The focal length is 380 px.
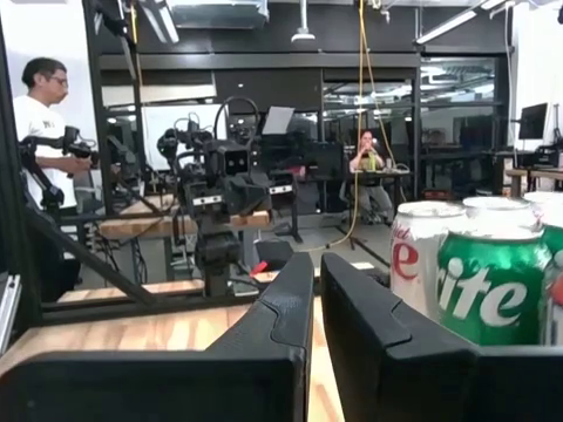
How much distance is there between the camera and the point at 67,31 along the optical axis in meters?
2.466

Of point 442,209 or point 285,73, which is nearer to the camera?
point 442,209

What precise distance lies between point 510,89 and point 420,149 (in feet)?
3.639

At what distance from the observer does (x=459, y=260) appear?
23.6 centimetres

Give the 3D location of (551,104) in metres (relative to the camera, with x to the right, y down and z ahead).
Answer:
(2.688, -1.055, 3.708)

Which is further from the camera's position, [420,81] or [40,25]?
[420,81]

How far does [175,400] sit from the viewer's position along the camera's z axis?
0.036 metres

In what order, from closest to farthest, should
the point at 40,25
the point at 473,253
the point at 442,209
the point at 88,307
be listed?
the point at 473,253 < the point at 442,209 < the point at 88,307 < the point at 40,25

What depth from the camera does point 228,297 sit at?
795 mm

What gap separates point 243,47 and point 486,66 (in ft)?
8.579

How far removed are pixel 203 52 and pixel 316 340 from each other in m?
3.285

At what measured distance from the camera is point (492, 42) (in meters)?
3.883

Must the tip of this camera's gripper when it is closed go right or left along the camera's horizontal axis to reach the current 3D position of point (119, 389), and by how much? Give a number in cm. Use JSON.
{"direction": "left", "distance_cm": 2.7}

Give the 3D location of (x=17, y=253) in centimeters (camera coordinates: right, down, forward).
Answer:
(-48.9, 7.9, 70.8)

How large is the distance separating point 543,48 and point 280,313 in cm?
475.8

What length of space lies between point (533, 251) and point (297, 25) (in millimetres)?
3693

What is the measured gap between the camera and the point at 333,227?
4.514m

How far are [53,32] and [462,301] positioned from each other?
2972 mm

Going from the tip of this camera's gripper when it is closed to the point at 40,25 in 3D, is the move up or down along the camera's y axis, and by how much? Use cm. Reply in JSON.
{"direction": "up", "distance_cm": 120.5}

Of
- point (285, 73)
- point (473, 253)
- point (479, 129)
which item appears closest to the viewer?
point (473, 253)

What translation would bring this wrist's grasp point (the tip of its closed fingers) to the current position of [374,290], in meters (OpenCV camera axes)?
(0.007, -0.001, -0.029)

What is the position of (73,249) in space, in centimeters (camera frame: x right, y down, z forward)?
(-41.1, 7.5, 75.6)

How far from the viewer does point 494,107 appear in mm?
4115

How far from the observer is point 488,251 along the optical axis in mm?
229

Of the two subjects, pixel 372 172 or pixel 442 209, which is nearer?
pixel 442 209

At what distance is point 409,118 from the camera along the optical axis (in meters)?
3.994

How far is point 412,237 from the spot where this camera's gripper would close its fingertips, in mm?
211
